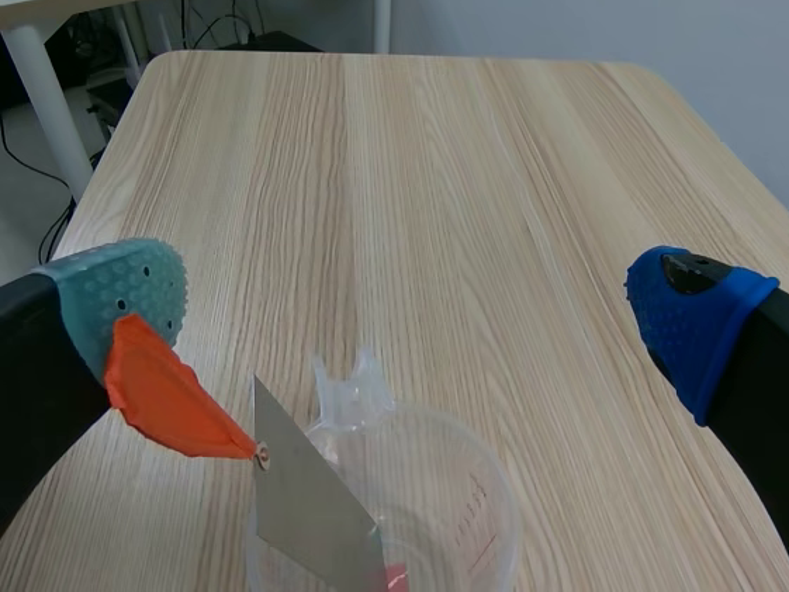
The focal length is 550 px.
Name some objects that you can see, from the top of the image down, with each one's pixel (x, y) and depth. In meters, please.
1. black electronic device: [274, 41]; 1.103 m
2. clear plastic measuring cup: [443, 505]; 0.252 m

